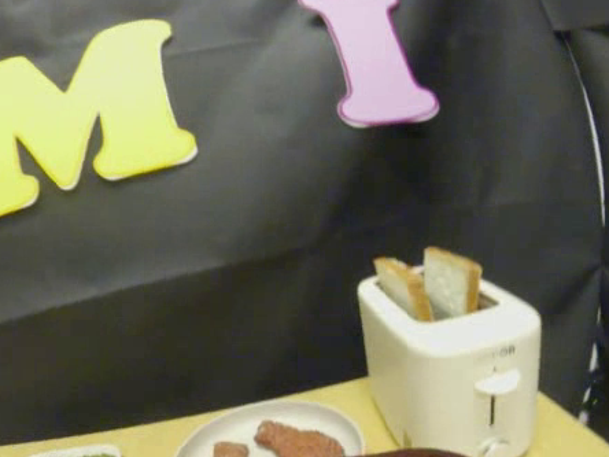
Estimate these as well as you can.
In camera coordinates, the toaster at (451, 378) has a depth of 31 cm.
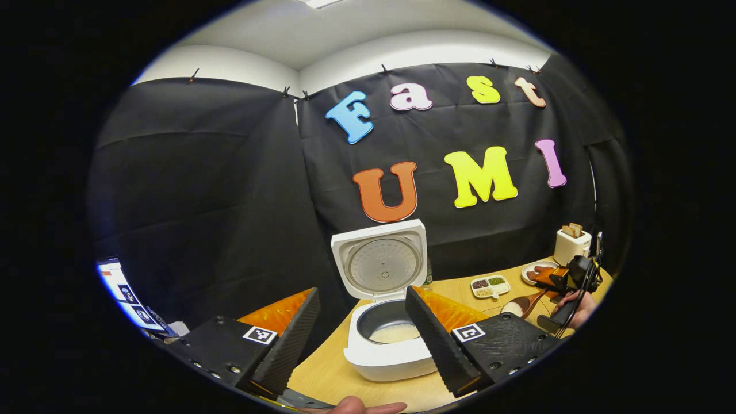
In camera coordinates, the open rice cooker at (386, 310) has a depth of 43 cm.
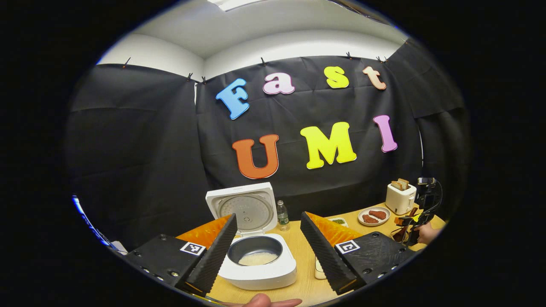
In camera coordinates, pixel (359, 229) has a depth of 45 cm.
